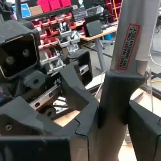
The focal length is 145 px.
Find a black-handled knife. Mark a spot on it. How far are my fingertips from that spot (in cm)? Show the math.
Where the fingertips would meet: at (111, 106), depth ≈ 10.9 cm
Black-handled knife: at (133, 36), depth ≈ 7.4 cm
Ahead = object depth - fingertip depth = 7.4 - 10.9 = -3.5 cm
Right of the fingertips ≈ 0.8 cm
Down from the fingertips ≈ -4.2 cm
Straight-line distance = √(ahead² + right² + down²) = √((-3.5)² + 0.8² + (-4.2)²) = 5.5 cm
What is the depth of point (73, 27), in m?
2.181
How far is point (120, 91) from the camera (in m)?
0.084
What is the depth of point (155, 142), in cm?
6.1
